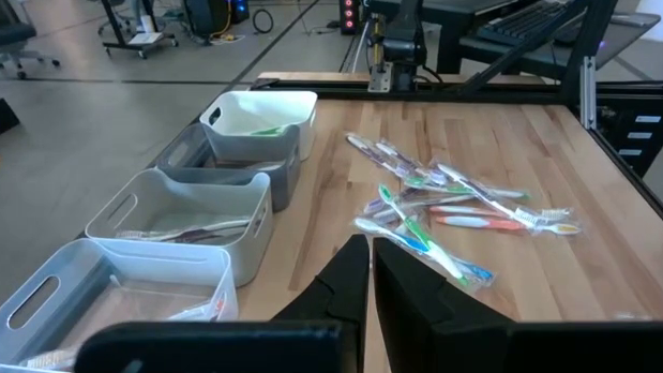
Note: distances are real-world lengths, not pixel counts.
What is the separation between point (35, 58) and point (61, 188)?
2.76 metres

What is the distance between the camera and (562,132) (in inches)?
25.92

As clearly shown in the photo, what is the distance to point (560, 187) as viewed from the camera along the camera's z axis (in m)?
0.53

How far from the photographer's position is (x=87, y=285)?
0.41m

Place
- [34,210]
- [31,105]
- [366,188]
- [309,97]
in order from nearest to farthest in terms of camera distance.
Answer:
1. [366,188]
2. [309,97]
3. [34,210]
4. [31,105]

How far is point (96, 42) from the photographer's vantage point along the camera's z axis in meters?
4.43

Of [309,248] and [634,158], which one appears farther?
[634,158]

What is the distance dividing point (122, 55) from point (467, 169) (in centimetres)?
462.6

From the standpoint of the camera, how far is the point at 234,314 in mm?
374

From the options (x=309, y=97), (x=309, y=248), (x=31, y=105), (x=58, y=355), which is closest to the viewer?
(x=58, y=355)

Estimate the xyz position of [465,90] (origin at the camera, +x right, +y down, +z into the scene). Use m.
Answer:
(0.302, -0.216, 0.776)

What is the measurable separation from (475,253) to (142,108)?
3.12 metres

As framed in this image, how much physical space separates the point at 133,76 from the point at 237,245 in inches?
150.62

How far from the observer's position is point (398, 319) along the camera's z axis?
0.08 m

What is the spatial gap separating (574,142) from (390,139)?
0.34m

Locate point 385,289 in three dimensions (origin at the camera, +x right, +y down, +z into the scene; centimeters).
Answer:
(1.4, 2.6, 8.8)

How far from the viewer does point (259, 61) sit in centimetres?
360.3

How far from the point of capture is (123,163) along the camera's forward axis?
7.519 feet

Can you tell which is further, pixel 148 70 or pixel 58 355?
pixel 148 70

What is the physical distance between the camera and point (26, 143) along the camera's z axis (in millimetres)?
2565

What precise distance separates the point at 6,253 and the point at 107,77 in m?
2.41

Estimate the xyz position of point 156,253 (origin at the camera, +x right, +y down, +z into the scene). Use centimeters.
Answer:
(-19.3, 7.4, 38.4)

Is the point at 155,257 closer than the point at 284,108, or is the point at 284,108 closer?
the point at 155,257
